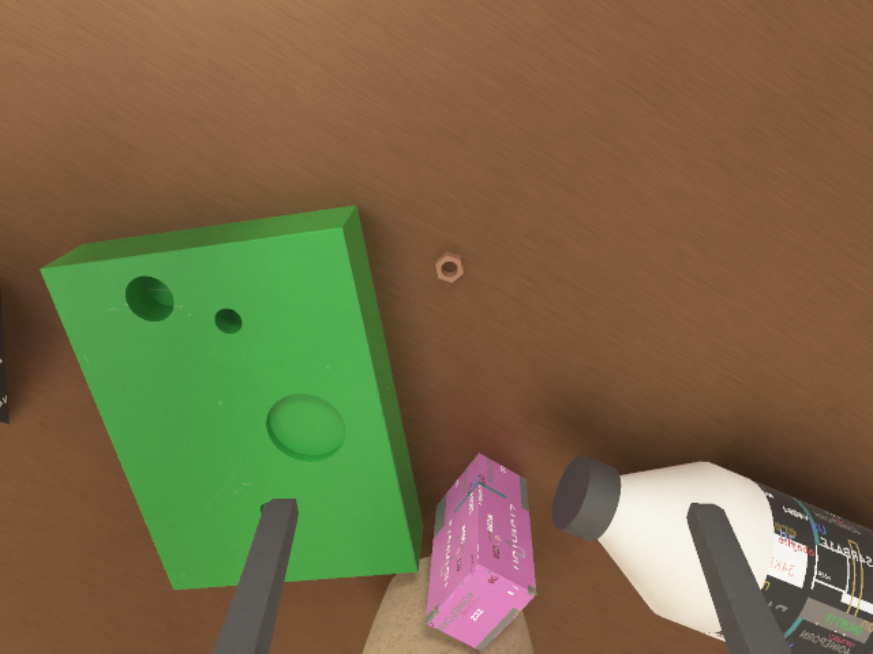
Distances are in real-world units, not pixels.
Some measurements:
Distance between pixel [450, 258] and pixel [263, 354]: 7.8 centimetres
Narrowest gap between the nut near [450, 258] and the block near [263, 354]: 2.6 centimetres
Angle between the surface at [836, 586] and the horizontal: 40 degrees
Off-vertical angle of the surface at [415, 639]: 6 degrees
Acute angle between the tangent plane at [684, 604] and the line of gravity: 57 degrees
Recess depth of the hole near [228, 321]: 1.2 centimetres
